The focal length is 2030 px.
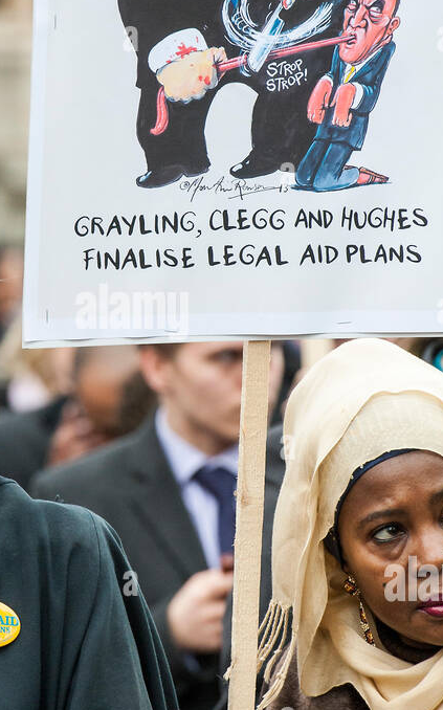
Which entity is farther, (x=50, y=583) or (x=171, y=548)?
(x=171, y=548)

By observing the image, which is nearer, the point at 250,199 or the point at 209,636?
the point at 250,199

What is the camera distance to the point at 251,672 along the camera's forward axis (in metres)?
2.65

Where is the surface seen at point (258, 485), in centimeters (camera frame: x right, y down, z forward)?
(5, 17, 270)

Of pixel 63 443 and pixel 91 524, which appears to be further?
pixel 63 443

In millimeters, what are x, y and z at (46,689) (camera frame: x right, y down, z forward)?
(-215, 411, 2490)

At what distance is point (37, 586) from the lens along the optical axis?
2517 mm

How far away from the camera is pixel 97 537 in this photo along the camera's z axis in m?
2.57

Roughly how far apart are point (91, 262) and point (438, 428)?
1.70ft

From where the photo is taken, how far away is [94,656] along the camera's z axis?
2.49 meters

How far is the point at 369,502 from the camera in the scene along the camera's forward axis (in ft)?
8.65

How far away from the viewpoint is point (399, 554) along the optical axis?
262 cm

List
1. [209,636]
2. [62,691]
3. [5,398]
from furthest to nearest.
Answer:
[5,398]
[209,636]
[62,691]

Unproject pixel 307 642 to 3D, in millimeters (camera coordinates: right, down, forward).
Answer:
(115, 384, 2727)

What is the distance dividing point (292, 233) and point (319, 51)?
249mm

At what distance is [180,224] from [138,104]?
0.57ft

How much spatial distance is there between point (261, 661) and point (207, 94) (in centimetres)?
79

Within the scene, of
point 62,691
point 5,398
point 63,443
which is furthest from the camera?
point 5,398

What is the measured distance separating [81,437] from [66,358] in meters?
0.67

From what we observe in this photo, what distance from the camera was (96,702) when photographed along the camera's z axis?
2475mm

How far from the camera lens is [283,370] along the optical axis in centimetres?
520

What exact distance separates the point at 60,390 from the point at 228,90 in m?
4.19

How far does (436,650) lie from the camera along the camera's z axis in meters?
2.68
